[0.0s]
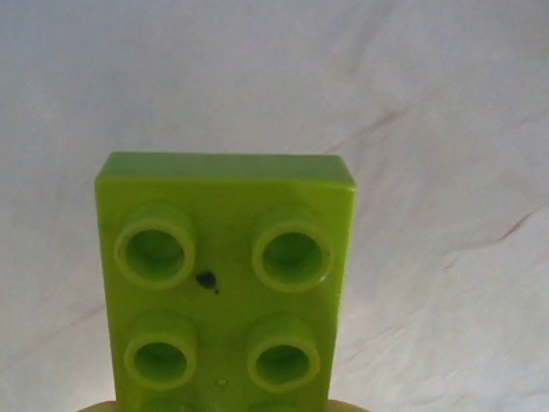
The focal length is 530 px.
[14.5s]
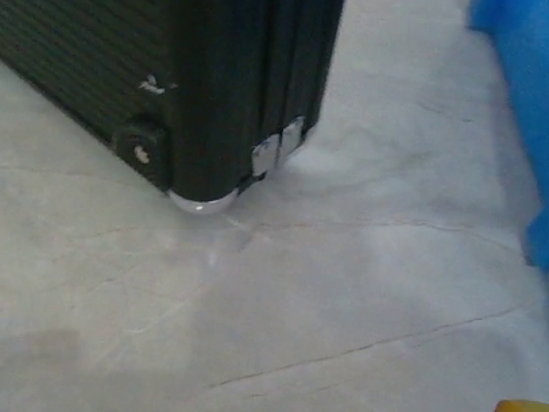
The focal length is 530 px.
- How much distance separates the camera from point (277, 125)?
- Roughly 164 millimetres
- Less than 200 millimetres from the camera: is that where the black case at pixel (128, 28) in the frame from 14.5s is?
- Yes
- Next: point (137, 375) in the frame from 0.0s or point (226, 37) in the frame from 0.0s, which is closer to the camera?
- Point (137, 375) in the frame from 0.0s
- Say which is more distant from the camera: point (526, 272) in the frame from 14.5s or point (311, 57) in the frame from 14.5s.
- Point (526, 272) in the frame from 14.5s
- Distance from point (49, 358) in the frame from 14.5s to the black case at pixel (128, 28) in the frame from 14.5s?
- Roughly 94 millimetres
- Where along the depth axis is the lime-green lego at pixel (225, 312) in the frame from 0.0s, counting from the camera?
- Roughly 74 millimetres
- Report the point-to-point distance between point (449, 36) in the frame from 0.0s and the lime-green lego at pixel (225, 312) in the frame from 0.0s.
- Roughly 110 millimetres
